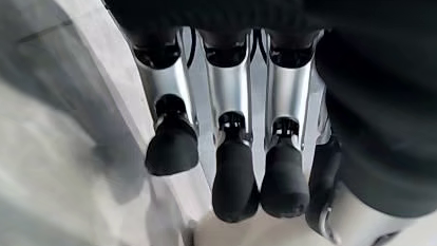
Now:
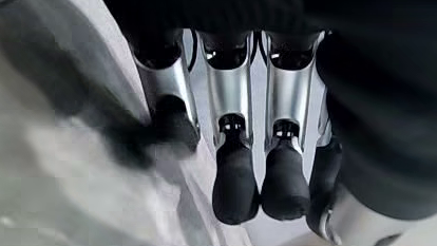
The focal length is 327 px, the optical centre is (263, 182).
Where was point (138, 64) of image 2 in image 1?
on the gripper
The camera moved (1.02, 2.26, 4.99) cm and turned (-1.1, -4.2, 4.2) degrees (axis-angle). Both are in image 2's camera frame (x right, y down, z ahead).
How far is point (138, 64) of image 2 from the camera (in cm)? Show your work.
Match in image 1: it moves with the camera, so can't triangulate
Depth ≈ 10.8 cm
